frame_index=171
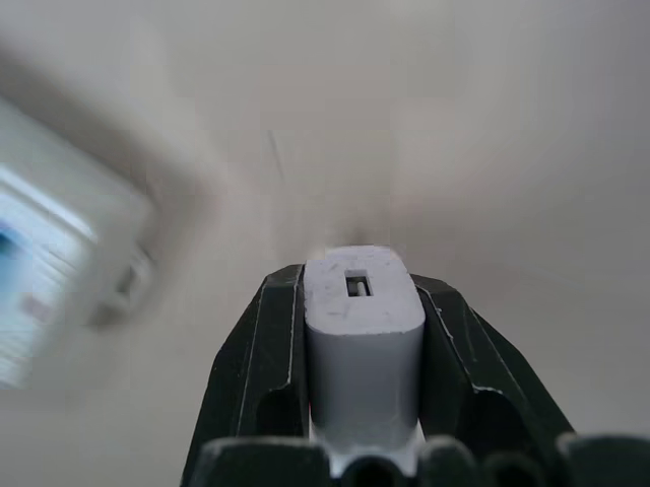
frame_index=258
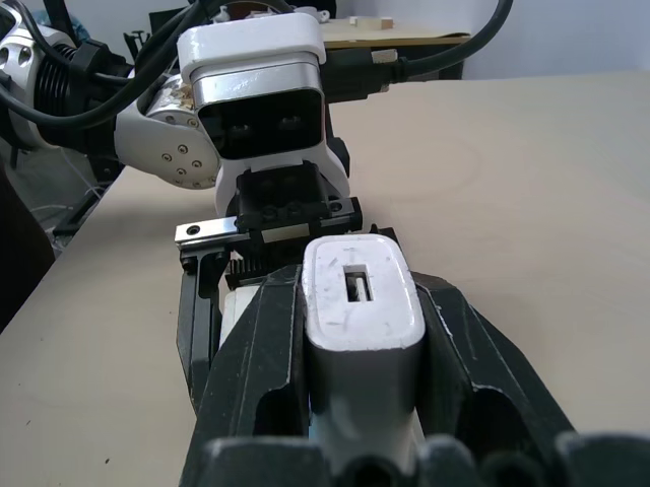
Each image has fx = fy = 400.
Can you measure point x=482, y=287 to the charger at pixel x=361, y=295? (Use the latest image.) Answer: 0.135 m
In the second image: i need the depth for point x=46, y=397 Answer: 0.151 m
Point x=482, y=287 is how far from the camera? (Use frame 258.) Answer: 0.193 m
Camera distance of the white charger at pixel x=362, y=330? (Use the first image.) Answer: 0.069 m
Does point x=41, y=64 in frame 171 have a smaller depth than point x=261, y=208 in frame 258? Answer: yep
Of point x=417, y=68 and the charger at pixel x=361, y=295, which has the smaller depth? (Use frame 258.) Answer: the charger at pixel x=361, y=295
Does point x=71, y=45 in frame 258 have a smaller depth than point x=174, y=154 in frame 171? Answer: nope
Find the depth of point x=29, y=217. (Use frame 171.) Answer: 0.099 m
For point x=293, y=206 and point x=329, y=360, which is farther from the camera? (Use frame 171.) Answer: point x=293, y=206
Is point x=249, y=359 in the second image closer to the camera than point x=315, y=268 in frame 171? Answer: yep
